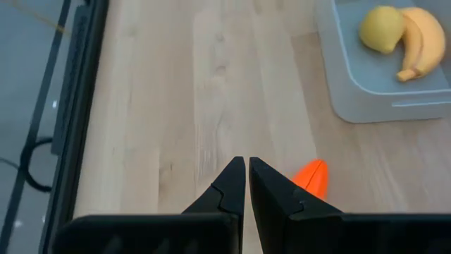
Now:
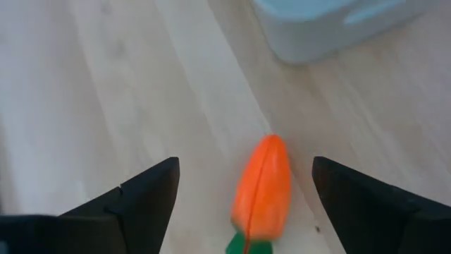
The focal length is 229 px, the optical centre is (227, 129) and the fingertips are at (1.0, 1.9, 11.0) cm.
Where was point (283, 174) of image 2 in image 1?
[323, 186]
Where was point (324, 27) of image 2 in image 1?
[381, 104]
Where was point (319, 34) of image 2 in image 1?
[376, 106]
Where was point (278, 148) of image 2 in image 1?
[324, 169]
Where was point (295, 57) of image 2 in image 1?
[350, 116]
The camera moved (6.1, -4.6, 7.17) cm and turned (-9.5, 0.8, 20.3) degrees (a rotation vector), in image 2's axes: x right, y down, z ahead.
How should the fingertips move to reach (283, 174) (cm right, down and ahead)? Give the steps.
Same point in image 1: (323, 186)
Lens distortion: small
With the camera's turn undone = (323, 186) rotated by (9.5, -0.8, -20.3) degrees = (325, 112)
Disparity in y = 112 - 174 = -62 px
Pixels from centre = 112 - 129 = -17 px
Depth = (focal length * move down - pixels from centre * move ahead) / disparity = (229 * (-4.6) - (-17) * 7.17) / (-62) = (-1053.4 - (-121.89)) / (-62) = -931.51 / (-62) = 15.0 cm
Right of the camera = (x - centre x) * depth / focal length = (283 - 227) * 15.0 / 229 = 3.7 cm
Down from the camera = (y - centre y) * depth / focal length = (174 - 129) * 15.0 / 229 = 2.9 cm
From the fingertips = (right, down, depth) - fingertips = (3.7, 2.9, 15.0) - (1.0, 1.9, 11.0) = (2.7, 1.0, 4.0) cm
Between the fingers? no
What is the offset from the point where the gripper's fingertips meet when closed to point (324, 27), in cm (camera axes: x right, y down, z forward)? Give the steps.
Same point in image 1: (381, 104)
Lens distortion: small
With the camera's turn undone = (381, 104) rotated by (9.5, -0.8, -20.3) degrees = (359, 11)
Disparity in x = 359 - 324 = 35 px
Pixels from centre = 359 - 227 = 132 px
Depth = (focal length * move right - pixels from centre * move ahead) / disparity = (229 * 6.1 - 132 * 7.17) / 35 = (1396.9 - 946.44) / 35 = 450.46 / 35 = 12.9 cm
Right of the camera = (x - centre x) * depth / focal length = (324 - 227) * 12.9 / 229 = 5.5 cm
Down from the camera = (y - centre y) * depth / focal length = (27 - 129) * 12.9 / 229 = -5.7 cm
From the fingertips = (right, down, depth) - fingertips = (5.5, -5.7, 12.9) - (1.0, 1.9, 11.0) = (4.5, -7.6, 1.9) cm
Between the fingers? no
